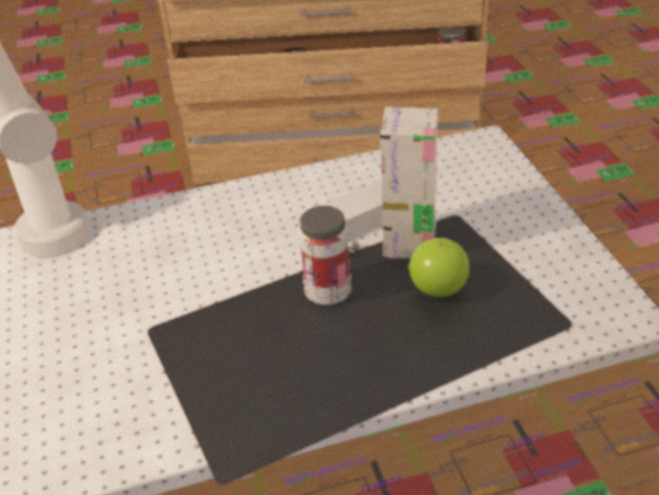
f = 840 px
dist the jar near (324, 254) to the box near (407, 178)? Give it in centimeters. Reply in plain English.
Around 15.0 cm, point to point.

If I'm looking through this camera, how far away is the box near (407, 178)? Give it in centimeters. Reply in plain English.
It's 109.5 cm away.

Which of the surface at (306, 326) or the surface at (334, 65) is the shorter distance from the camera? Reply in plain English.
The surface at (306, 326) is closer to the camera.

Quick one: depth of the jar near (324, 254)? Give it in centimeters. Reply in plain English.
Approximately 105.7 cm.

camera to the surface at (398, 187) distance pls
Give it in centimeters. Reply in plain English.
110.6 cm, roughly.

